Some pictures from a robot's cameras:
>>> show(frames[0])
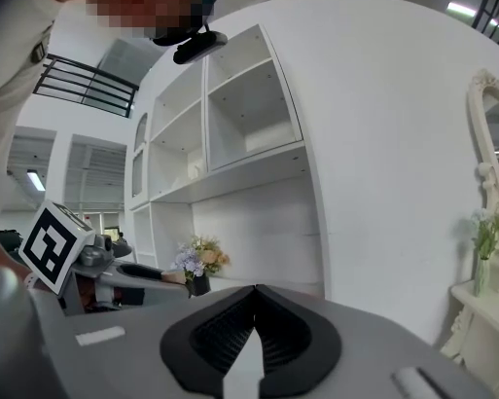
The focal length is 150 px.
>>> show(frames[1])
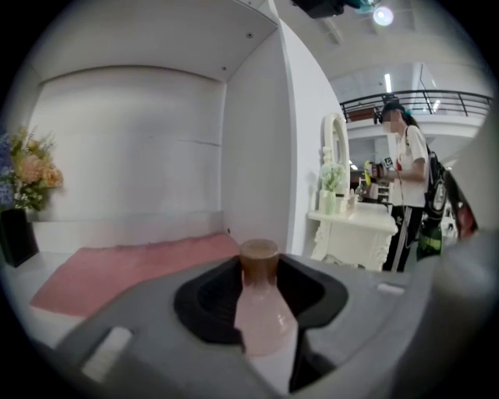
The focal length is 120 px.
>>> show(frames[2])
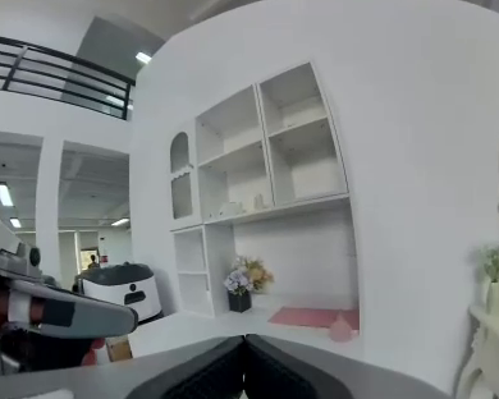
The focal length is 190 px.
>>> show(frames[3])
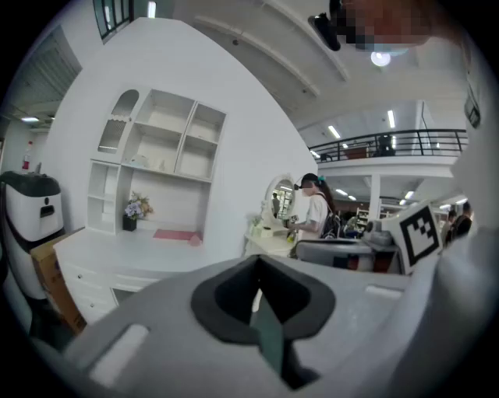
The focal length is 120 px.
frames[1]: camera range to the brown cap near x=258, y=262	9.2 centimetres
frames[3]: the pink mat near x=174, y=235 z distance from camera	88.2 centimetres
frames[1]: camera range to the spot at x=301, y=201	61.9 centimetres
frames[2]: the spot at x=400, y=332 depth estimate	60.9 centimetres
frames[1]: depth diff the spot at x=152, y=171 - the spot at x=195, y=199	-7.4 centimetres
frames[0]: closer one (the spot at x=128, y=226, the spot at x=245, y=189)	the spot at x=245, y=189
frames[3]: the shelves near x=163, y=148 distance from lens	86.2 centimetres
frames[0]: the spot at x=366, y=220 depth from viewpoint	41.5 centimetres
